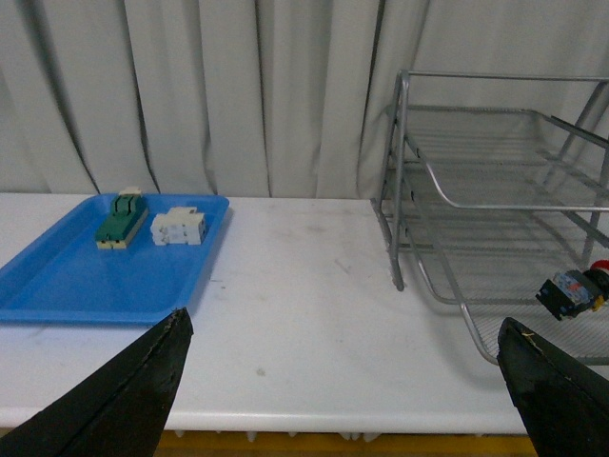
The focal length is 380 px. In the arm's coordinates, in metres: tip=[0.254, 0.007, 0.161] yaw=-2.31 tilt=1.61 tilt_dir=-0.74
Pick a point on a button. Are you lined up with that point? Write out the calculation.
Button: pixel (571, 288)
Spot straight below the gripper: below the picture
Gap right in the picture ≈ 0.227 m
Gap up in the picture ≈ 0.185 m
Picture right, in the arm's axes = (cos(yaw), sin(yaw)) = (cos(-2.31), sin(-2.31)) = (-0.674, -0.739)
Picture up, in the arm's axes = (-sin(yaw), cos(yaw)) = (0.739, -0.674)
Move = gap right × picture right + gap up × picture up = 0.227 × (-0.674, -0.739) + 0.185 × (0.739, -0.674) = (-0.016, -0.292) m
Target = tip + move = (0.254, 0.007) + (-0.016, -0.292) = (0.238, -0.285) m
Distance to move = √((-0.016)² + (-0.292)²) = 0.292 m
Lined up (within 0.02 m)? 0.292 ≥ 0.02, so no
